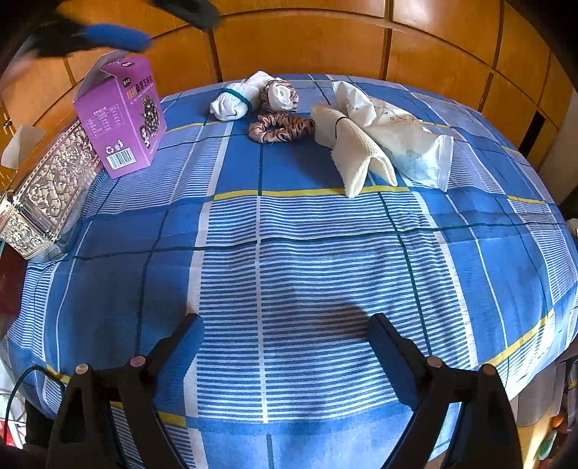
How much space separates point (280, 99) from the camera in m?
0.190

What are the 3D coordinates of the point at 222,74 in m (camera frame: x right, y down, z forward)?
(-0.136, -0.392, 0.359)

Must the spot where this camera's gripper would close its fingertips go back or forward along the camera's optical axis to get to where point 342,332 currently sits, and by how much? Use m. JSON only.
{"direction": "back", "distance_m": 0.019}

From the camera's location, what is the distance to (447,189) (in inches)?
6.60

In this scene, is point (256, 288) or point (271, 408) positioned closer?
point (271, 408)

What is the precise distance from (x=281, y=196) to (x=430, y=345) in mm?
146

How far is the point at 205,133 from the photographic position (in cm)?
23.2

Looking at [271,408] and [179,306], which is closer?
[271,408]

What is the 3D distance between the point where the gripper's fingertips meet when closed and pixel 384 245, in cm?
7.7

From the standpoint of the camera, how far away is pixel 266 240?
0.467 feet

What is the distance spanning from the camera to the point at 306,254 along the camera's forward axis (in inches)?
5.34

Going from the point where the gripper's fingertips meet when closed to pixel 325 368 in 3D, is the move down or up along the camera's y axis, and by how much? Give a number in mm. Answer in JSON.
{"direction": "down", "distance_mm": 23}

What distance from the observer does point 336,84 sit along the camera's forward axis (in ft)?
0.478

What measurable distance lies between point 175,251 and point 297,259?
83mm

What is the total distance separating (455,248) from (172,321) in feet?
0.661

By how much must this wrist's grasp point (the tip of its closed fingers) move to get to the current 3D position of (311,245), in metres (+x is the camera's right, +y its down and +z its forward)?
(0.016, -0.041, 0.010)

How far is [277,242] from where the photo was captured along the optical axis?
0.141 metres

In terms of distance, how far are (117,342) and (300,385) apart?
0.386 ft

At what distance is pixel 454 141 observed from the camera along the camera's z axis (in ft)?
0.724

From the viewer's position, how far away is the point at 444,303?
0.112 meters

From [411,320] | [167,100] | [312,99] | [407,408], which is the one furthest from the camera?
[167,100]

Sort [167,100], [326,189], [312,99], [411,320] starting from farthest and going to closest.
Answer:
[167,100], [312,99], [326,189], [411,320]

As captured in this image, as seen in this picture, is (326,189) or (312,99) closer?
(326,189)

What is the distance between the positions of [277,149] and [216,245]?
0.119m

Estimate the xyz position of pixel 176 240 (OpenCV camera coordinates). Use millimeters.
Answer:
(-77, -9, 146)

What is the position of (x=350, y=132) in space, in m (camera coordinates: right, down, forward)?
(0.051, -0.092, 0.148)

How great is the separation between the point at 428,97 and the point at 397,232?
44.3cm
